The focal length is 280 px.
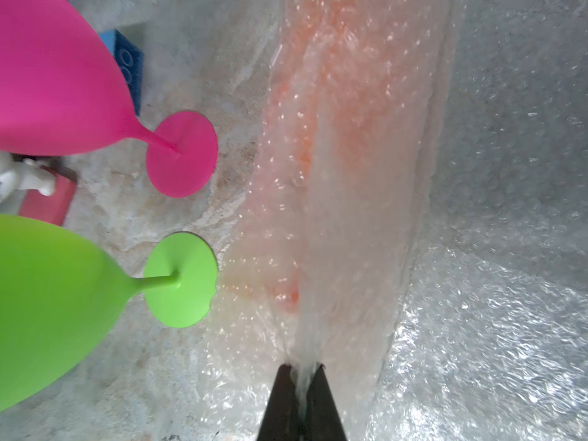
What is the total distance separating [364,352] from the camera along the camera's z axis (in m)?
0.191

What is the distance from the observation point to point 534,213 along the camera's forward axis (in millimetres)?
177

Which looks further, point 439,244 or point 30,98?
point 439,244

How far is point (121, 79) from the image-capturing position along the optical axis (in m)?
0.161

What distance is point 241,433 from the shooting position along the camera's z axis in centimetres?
20.9

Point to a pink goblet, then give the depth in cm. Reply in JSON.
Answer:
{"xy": [181, 154], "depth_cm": 25.0}

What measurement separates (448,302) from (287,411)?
0.152 meters

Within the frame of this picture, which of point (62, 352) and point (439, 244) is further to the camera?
point (439, 244)

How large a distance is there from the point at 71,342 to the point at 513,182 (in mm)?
261

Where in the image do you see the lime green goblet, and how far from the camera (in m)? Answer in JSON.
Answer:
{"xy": [179, 278], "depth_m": 0.236}

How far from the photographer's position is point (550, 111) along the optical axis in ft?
0.594

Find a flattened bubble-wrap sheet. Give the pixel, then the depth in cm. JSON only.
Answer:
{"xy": [537, 319], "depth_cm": 17.0}

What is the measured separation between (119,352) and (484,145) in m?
0.327

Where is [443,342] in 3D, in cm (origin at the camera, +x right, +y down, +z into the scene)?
(9.7, 7.4, 18.2)

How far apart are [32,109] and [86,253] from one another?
2.52 inches

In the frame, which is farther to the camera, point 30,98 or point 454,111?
point 454,111

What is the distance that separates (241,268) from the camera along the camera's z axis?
0.222m

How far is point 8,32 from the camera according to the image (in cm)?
10.4

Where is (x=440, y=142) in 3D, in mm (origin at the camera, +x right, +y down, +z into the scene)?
(103, -51, 196)

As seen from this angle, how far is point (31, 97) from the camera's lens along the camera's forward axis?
11.8 centimetres
